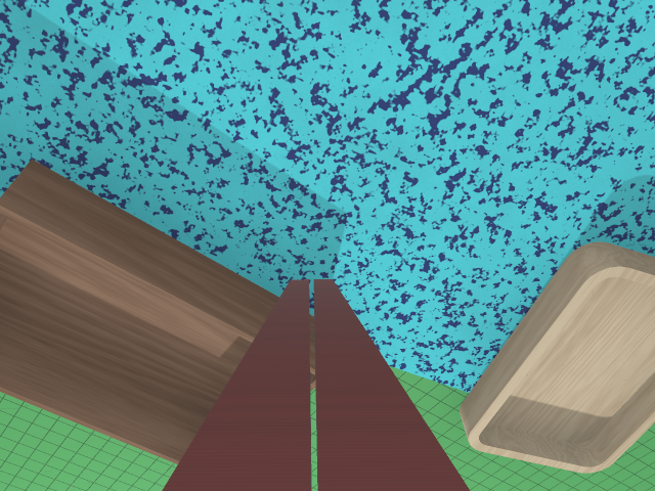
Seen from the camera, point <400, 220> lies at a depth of 25.8cm.
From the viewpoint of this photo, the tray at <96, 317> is 27.5cm away.
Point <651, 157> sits 24.8cm from the camera.
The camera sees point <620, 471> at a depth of 36.8cm.
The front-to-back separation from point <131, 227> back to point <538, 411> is 8.6cm.
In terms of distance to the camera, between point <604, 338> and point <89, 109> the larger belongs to point <604, 338>.
